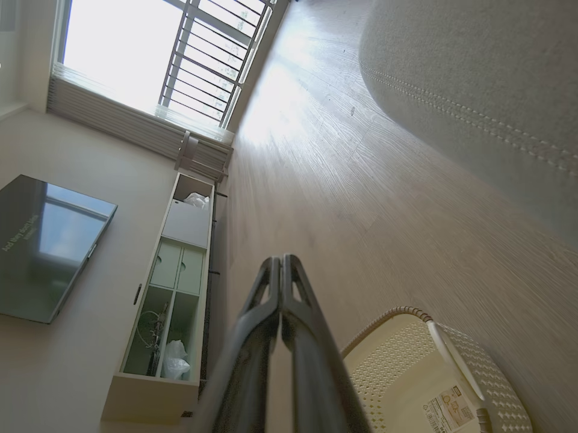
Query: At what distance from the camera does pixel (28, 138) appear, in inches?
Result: 100 in
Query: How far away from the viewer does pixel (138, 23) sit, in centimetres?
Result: 286 cm
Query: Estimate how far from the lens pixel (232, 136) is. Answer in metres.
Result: 3.39 m
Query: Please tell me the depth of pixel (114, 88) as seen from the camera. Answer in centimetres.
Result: 311 cm
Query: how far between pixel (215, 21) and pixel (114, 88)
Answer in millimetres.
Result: 1300 mm
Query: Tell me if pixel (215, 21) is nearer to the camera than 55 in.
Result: no
